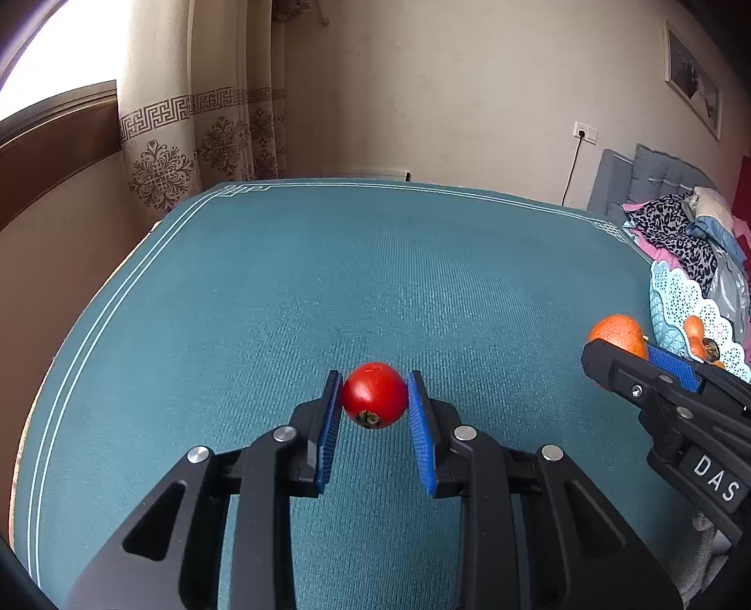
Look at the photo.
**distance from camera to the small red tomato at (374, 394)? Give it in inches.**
approx. 4.4 inches

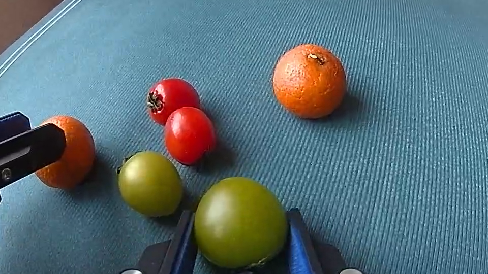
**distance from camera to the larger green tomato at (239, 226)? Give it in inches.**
approx. 4.0 inches

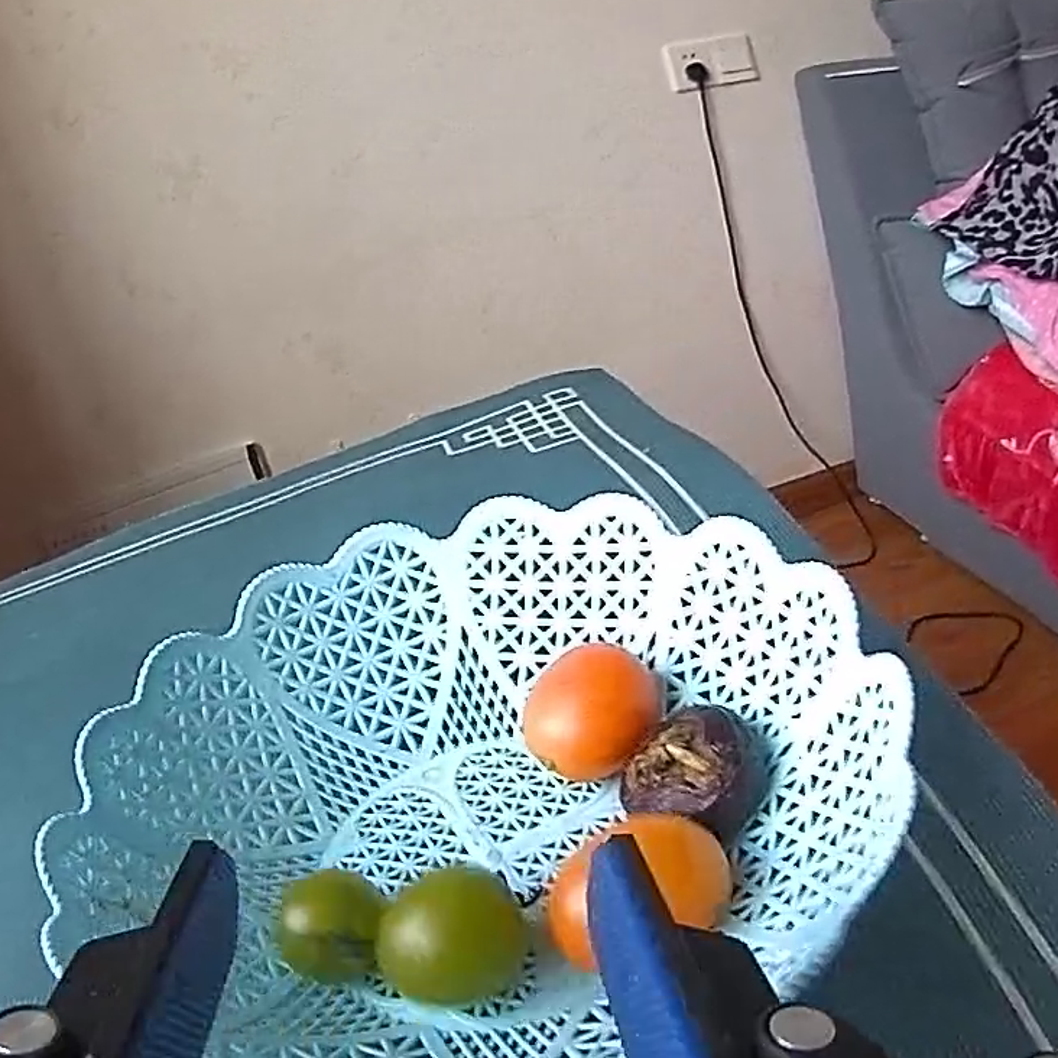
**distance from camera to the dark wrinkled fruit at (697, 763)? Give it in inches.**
approx. 8.3 inches

